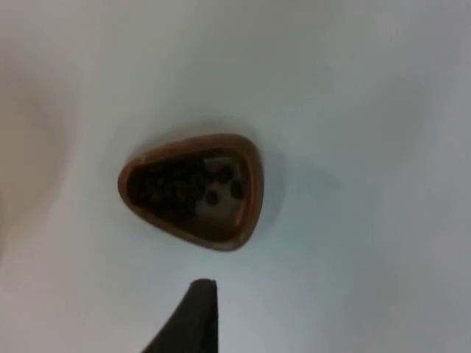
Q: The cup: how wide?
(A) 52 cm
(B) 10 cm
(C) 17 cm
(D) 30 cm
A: B
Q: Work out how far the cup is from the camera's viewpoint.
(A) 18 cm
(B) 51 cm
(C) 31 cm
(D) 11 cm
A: C
